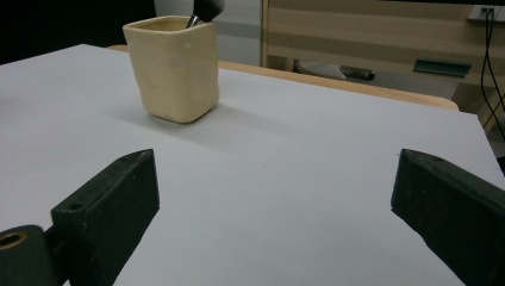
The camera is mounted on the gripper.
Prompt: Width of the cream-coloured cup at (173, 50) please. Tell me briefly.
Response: I'd say 0.10 metres.

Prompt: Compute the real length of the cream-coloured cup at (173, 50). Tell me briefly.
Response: 0.14 metres or so.

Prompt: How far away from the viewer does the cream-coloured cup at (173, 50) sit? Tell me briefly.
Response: Roughly 0.26 metres.

